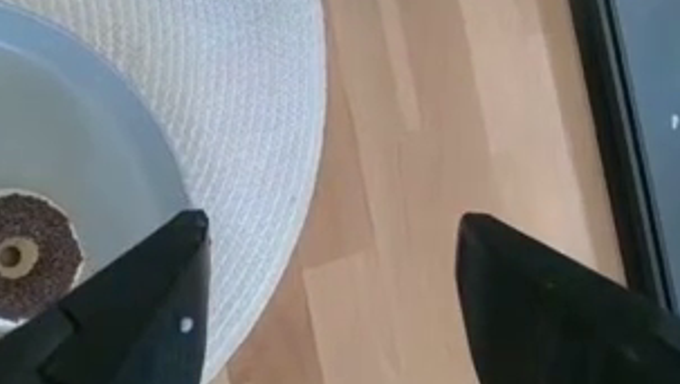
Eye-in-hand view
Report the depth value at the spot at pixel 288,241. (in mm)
The z-distance from the camera to the spot at pixel 288,241 is 347mm.

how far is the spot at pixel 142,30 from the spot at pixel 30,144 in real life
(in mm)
The straight-line distance between the spot at pixel 30,144 and the spot at pixel 142,30 is 72mm.

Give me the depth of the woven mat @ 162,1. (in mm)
The woven mat @ 162,1 appears at a camera distance of 314mm.

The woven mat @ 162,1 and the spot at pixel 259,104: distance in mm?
Measured point to point, the woven mat @ 162,1 and the spot at pixel 259,104 are 65mm apart.

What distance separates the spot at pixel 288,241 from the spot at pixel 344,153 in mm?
Measured in 3D, the distance from the spot at pixel 288,241 to the spot at pixel 344,153 is 56mm.

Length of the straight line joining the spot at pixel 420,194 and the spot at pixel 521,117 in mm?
The real-world distance between the spot at pixel 420,194 and the spot at pixel 521,117 is approximately 96mm.

